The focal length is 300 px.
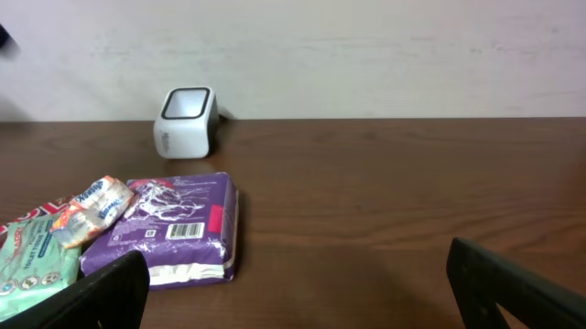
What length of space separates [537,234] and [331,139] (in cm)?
31.5

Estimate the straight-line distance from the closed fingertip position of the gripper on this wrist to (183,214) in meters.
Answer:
0.217

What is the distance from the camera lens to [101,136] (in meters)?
0.587

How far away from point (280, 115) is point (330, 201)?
28.7cm

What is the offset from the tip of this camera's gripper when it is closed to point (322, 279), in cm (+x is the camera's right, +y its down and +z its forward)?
(3.1, 7.7, 19.1)

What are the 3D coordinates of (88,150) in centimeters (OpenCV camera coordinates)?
(-36.9, -2.4, 53.8)

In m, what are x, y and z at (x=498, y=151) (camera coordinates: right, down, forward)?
(0.338, -0.020, 0.478)

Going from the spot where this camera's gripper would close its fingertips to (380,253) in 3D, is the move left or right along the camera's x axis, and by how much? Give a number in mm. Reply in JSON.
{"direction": "right", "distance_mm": 94}

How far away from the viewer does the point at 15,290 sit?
25.3 cm

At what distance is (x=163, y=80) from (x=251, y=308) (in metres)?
0.502

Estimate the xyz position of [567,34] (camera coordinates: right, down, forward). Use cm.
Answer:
(47.0, -22.0, 50.2)

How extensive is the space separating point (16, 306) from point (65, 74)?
531 millimetres

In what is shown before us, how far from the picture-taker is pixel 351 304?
26.1 cm

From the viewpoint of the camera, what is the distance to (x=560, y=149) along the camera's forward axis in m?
0.476

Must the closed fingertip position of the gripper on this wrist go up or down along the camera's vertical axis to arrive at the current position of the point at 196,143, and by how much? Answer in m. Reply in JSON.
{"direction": "up", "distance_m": 0.066}

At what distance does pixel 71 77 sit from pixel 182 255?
0.570 meters

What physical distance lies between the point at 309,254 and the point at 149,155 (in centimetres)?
34.9

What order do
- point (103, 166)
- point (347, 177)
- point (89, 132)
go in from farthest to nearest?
1. point (89, 132)
2. point (103, 166)
3. point (347, 177)

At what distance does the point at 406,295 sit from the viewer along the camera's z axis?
0.874 ft

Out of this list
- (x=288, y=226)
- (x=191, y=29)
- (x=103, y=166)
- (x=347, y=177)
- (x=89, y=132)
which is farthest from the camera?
(x=89, y=132)

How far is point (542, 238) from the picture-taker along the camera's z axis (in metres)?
0.317

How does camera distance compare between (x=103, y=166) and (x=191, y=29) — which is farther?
(x=191, y=29)

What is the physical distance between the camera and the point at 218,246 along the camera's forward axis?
0.855ft

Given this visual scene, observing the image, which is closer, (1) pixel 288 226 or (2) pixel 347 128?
(1) pixel 288 226

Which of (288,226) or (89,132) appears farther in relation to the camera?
(89,132)

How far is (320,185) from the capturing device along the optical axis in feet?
1.372

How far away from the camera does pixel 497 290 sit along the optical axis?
0.238 ft
